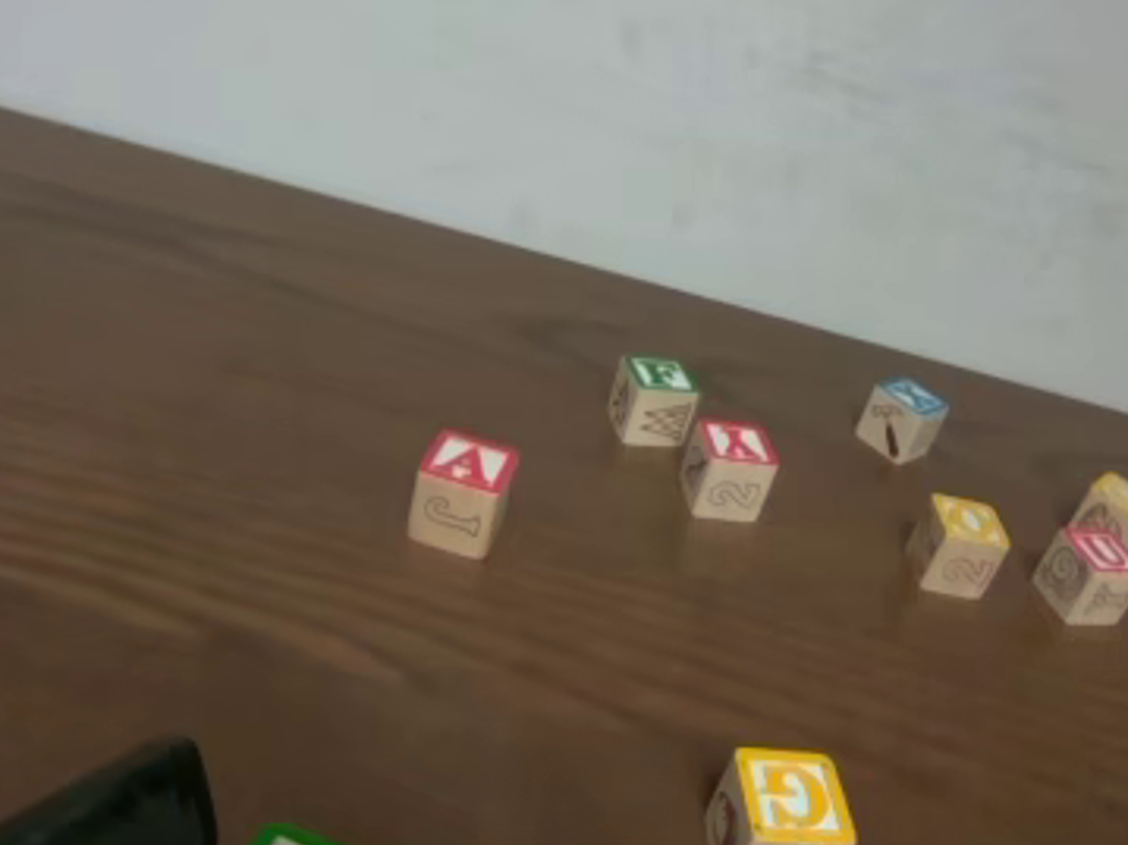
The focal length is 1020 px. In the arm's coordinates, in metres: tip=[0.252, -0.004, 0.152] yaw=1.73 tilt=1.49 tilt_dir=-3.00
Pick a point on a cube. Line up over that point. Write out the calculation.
Cube: pixel (780, 824)
Where the gripper would land: below the image
Error right in the image ≈ 0.070 m
Error up in the image ≈ 0.115 m
Image right, in the arm's axes = (cos(yaw), sin(yaw)) = (cos(1.73), sin(1.73)) = (-0.159, 0.987)
Image up, in the arm's axes = (-sin(yaw), cos(yaw)) = (-0.987, -0.159)
Move = error right * image right + error up * image up = 0.070 * (-0.159, 0.987) + 0.115 * (-0.987, -0.159) = (-0.125, 0.051) m
New position = tip + move = (0.252, -0.004) + (-0.125, 0.051) = (0.127, 0.047) m
Distance to move = sqrt((-0.125)^2 + 0.051^2) = 0.135 m
Lined up before moving (within 0.02 m)? 0.135 >= 0.02, so no
